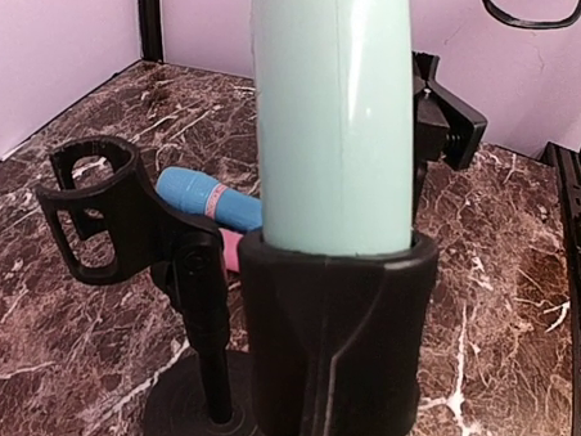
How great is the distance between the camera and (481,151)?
0.577 meters

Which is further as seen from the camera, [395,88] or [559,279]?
[559,279]

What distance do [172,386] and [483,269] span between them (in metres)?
0.312

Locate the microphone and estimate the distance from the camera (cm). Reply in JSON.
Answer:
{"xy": [336, 98], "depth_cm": 7.3}

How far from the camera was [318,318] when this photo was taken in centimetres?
7.5

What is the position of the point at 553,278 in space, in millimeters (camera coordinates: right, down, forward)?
(279, 60, 409)

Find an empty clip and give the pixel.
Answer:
(93, 207)

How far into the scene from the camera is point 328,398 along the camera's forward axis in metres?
0.072

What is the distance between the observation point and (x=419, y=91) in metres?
0.185

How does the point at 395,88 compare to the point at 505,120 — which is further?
the point at 505,120

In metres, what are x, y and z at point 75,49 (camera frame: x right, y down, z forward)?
(-0.338, -0.270, 0.608)

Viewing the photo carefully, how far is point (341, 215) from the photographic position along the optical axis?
0.077 meters

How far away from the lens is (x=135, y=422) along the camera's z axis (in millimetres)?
282

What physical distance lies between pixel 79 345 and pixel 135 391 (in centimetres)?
6.8

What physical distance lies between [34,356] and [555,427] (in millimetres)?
438

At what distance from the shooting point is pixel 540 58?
1.810 feet

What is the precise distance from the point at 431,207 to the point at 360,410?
428mm

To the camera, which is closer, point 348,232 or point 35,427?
point 348,232

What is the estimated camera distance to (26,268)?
379mm
